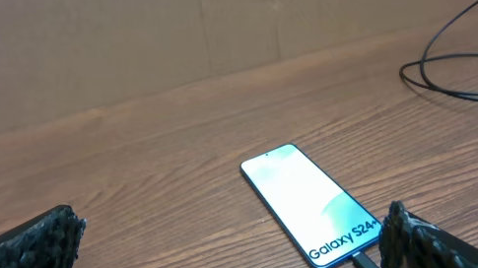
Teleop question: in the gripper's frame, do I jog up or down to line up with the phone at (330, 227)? down
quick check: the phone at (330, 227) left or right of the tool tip right
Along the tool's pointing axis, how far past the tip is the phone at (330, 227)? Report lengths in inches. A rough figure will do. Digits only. 5
